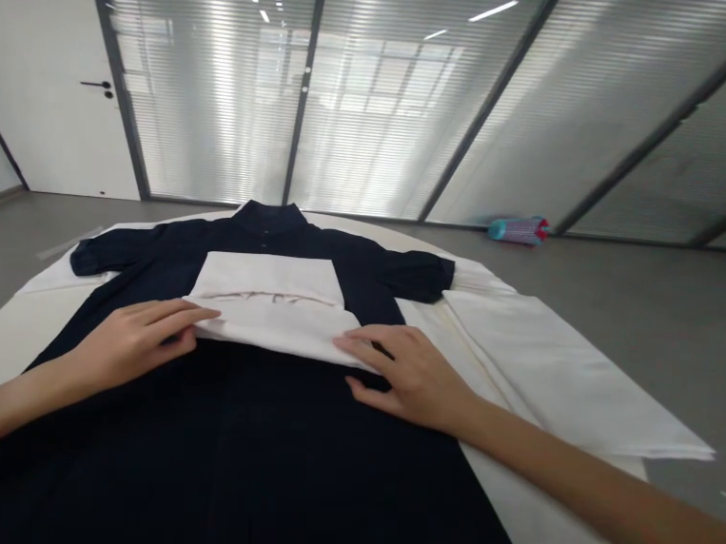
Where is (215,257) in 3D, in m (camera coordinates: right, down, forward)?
(-0.249, -0.030, 0.477)

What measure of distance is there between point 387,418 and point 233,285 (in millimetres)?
280

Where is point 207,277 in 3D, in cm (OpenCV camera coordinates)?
(-23.7, 1.5, 42.8)

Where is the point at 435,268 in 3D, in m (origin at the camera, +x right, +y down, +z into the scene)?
(0.120, -0.012, 0.598)

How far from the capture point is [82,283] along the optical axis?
1.190 feet

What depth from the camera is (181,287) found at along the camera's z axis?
0.403 metres

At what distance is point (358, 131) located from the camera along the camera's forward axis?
642.1 cm

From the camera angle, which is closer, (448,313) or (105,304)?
(105,304)

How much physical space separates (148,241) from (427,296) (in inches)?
20.08

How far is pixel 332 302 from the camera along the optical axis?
1.490 ft

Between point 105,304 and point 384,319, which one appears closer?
point 105,304

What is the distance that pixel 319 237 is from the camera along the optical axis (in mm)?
630

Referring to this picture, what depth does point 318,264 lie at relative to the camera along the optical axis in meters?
0.527

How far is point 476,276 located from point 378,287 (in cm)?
20.5

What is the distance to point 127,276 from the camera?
0.391m

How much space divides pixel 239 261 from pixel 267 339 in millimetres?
245

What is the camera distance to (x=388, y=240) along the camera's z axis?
0.672 m

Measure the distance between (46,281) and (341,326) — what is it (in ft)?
1.504

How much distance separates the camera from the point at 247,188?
4930 millimetres

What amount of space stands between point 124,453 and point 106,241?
0.437 meters
